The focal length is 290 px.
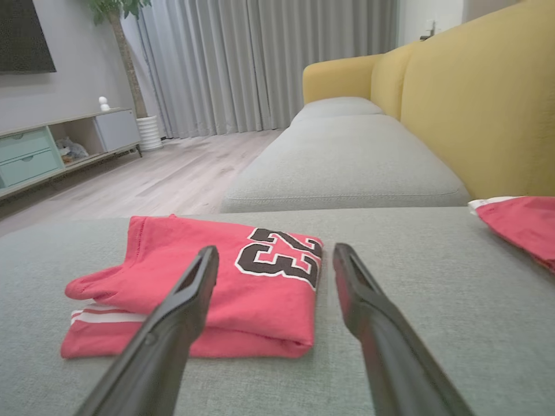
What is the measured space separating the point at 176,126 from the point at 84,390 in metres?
4.111

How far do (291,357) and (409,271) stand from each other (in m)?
0.144

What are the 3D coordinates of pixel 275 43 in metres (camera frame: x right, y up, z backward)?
(-0.025, 1.854, -3.339)

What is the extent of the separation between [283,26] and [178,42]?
4.203ft

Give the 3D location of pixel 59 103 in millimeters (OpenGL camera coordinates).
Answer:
(-1899, 915, -2467)

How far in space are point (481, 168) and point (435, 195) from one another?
15.4 cm

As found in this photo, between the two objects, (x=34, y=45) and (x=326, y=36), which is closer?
(x=34, y=45)

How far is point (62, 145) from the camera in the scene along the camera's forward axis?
2.351 m

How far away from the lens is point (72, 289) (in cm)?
23.0

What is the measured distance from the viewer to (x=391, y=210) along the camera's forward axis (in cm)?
42.5

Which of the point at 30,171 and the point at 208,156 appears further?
the point at 208,156

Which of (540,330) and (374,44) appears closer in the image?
(540,330)

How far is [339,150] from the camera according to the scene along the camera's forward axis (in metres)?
0.790

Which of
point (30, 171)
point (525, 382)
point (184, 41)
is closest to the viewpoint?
point (525, 382)

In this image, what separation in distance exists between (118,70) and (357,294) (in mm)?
3872

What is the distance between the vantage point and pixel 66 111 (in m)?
2.524

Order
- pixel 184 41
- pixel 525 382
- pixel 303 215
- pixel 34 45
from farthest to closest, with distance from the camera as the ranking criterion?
pixel 184 41
pixel 34 45
pixel 303 215
pixel 525 382

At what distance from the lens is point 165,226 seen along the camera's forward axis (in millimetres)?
307

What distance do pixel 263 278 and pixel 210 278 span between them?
13.3 cm

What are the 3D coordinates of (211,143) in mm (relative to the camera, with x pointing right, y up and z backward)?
(-757, 739, -3307)

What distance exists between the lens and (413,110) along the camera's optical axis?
120.5 centimetres

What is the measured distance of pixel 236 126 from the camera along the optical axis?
3.778 metres

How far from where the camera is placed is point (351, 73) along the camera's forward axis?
8.325ft
